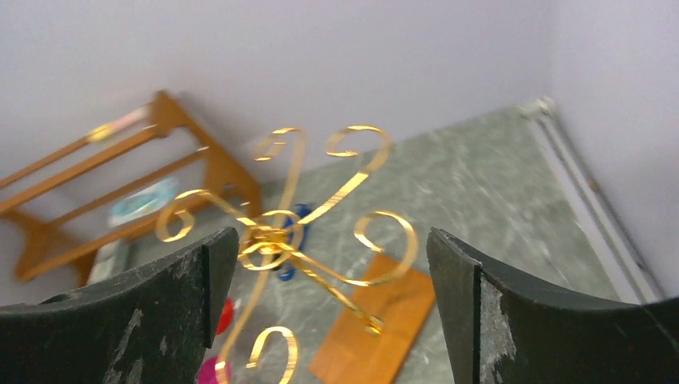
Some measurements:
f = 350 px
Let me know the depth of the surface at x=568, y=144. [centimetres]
60.8
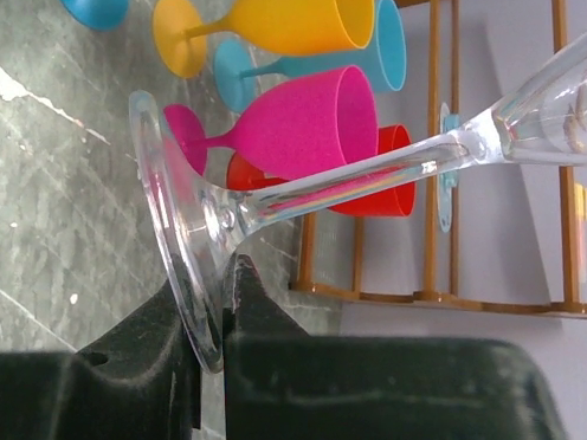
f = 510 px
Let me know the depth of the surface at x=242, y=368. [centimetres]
3.4
